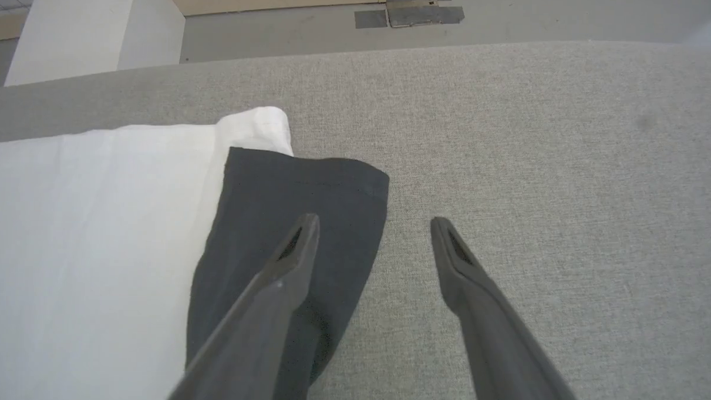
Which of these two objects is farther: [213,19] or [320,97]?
[213,19]

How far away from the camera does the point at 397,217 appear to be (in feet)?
0.556

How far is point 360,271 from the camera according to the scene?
0.156 metres

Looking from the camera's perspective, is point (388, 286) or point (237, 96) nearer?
point (388, 286)

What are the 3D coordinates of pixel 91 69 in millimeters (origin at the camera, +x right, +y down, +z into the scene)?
(-442, -219, 471)

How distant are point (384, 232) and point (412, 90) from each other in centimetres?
10.5

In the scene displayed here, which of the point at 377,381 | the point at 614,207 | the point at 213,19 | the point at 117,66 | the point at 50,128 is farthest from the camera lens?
the point at 213,19

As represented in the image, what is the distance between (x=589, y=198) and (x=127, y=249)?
0.902 feet

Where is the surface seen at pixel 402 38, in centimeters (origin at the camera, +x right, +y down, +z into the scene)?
(10.3, -35.6, 62.6)

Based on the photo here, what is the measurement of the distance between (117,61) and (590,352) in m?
0.693

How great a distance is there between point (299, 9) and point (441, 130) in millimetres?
622

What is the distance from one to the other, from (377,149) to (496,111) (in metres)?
0.087

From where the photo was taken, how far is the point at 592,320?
0.150m

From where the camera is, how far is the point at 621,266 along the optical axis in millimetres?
159

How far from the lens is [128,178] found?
0.582 feet

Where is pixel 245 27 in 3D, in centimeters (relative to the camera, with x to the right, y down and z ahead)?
(-25.3, -39.4, 65.3)

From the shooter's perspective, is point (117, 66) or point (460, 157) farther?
point (117, 66)

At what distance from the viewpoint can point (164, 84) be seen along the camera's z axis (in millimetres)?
213

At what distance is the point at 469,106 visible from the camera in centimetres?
19.6

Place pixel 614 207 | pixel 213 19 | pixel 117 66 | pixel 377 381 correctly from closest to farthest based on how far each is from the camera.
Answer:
pixel 377 381
pixel 614 207
pixel 117 66
pixel 213 19

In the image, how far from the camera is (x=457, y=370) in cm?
14.5

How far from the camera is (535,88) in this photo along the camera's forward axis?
20.2cm

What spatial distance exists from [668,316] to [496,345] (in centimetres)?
17.1
